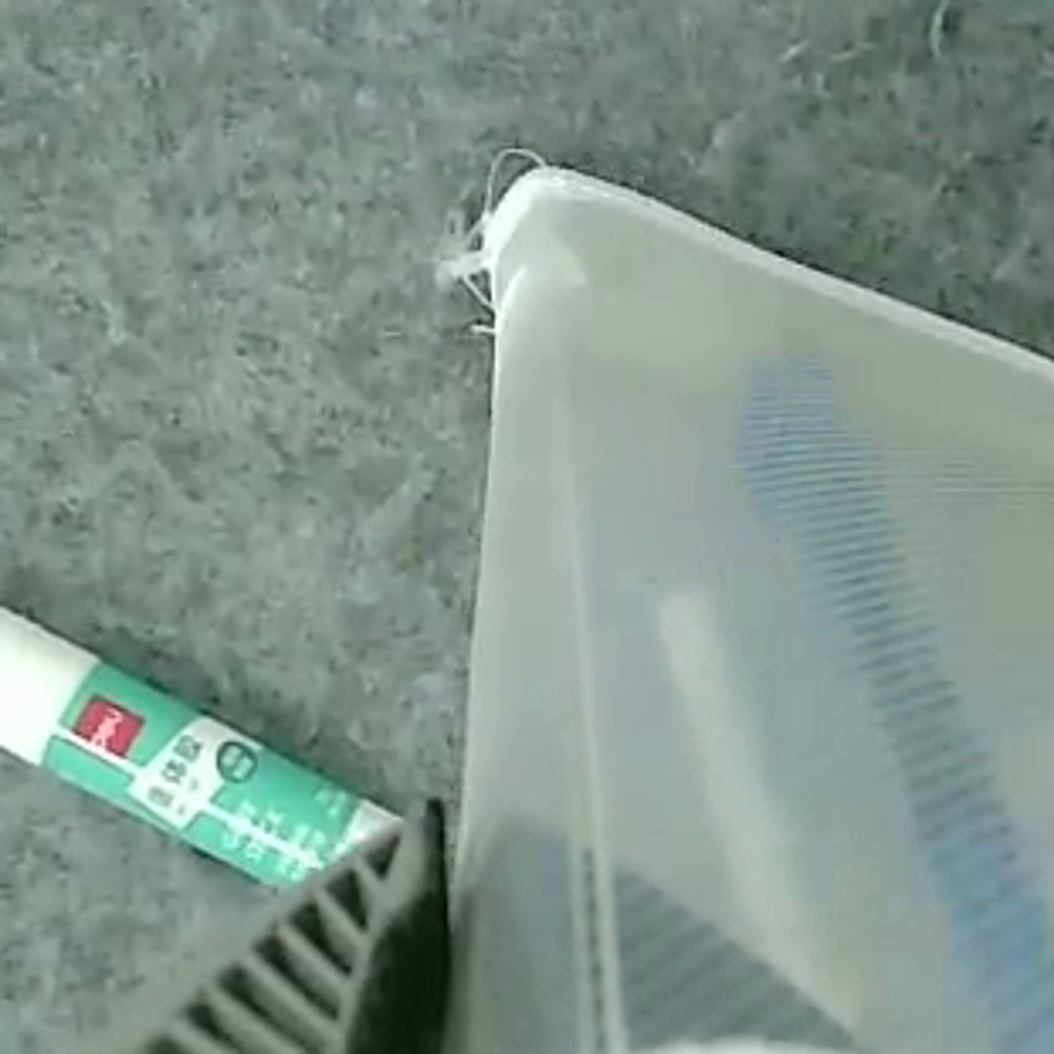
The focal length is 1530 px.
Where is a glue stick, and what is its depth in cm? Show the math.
Position in the image: (147, 764)
Edge pixels: (123, 810), (177, 704)
Size in pixels = √((177 − 123)² + (810 − 704)²) = 119 px
Physical size ≈ 1.8 cm
Depth = focal length × physical size ÷ size in pixels = 1530 × 1.8 ÷ 119 = 23.1 cm
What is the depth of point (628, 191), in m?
0.256
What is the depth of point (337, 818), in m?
0.243
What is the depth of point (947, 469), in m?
0.253
